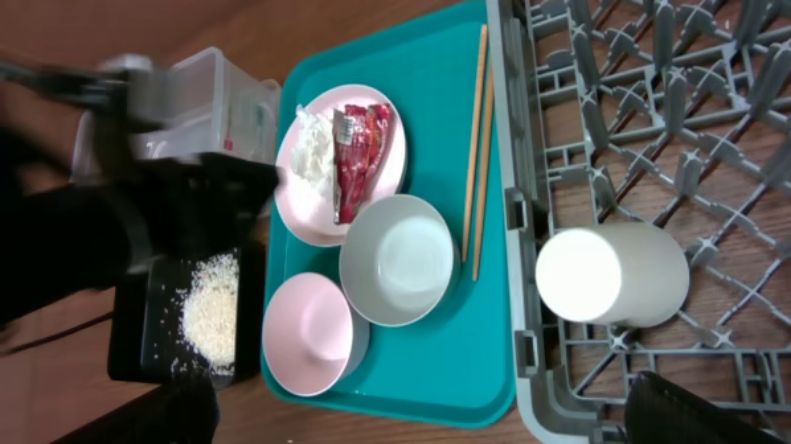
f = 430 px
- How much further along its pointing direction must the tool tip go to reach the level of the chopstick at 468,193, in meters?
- 0.317 meters.
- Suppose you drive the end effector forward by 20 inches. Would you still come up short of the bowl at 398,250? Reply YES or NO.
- NO.
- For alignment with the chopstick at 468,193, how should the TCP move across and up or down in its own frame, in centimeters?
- Right 4.4 centimeters and down 6.2 centimeters.
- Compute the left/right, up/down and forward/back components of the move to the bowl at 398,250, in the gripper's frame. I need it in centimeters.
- Left 2.3 centimeters, down 12.3 centimeters and forward 31.8 centimeters.
